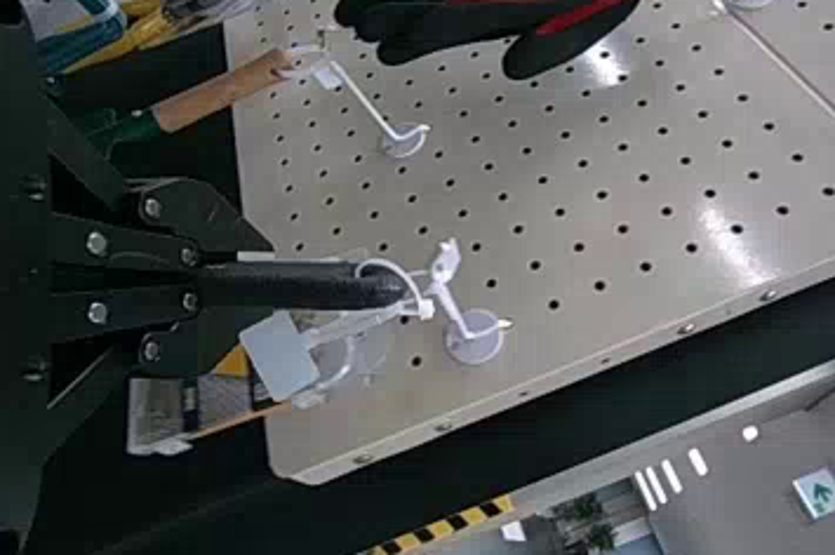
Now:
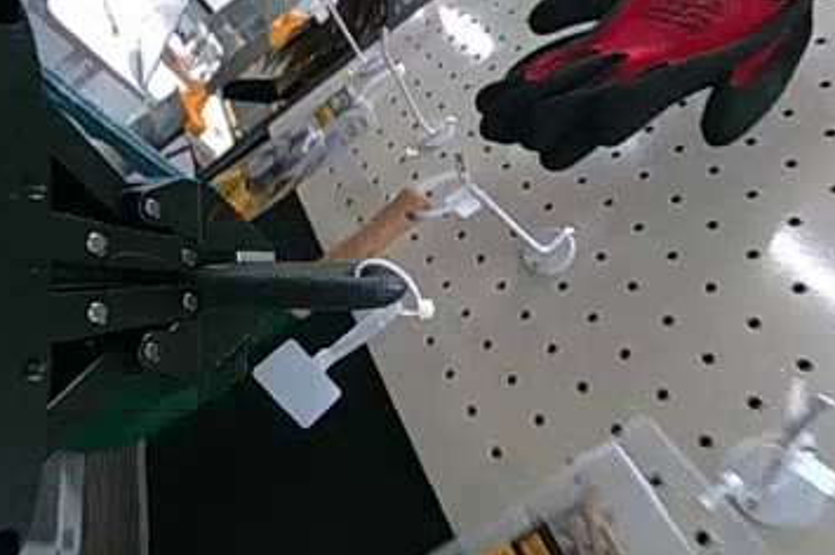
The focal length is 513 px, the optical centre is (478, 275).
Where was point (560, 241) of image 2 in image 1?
[413, 134]
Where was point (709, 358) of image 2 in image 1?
[479, 247]
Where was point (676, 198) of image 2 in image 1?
[512, 123]
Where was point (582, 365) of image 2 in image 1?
[390, 232]
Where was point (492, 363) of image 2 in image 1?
[328, 216]
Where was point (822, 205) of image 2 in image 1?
[606, 156]
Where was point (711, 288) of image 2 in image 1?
[503, 197]
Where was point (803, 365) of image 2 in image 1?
[534, 265]
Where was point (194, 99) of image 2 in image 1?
out of view
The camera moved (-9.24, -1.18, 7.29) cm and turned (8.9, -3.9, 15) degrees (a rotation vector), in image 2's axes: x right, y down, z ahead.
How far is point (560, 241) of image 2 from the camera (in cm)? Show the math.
Same point in image 1: (413, 134)
Lens distortion: small
Corrected for the turn = (413, 134) rotated by (-8.9, 3.9, -15) degrees = (426, 233)
Disparity in x = 426 - 560 = -134 px
Pixels from centre = 426 - 478 = -52 px
Depth = (focal length * move right - pixels from centre * move ahead) / disparity = (513 * (-9.24) - (-52) * 7.29) / (-134) = (-4740.12 - (-379.08)) / (-134) = -4361.04 / (-134) = 32.5 cm
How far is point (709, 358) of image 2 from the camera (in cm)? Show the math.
Same point in image 1: (479, 247)
Lens distortion: small
Corrected for the turn = (479, 247) rotated by (-8.9, 3.9, -15) degrees = (517, 322)
Disparity in x = 517 - 709 = -192 px
Pixels from centre = 517 - 478 = 39 px
Depth = (focal length * move right - pixels from centre * move ahead) / disparity = (513 * (-9.24) - 39 * 7.29) / (-192) = (-4740.12 - 284.31) / (-192) = -5024.43 / (-192) = 26.2 cm
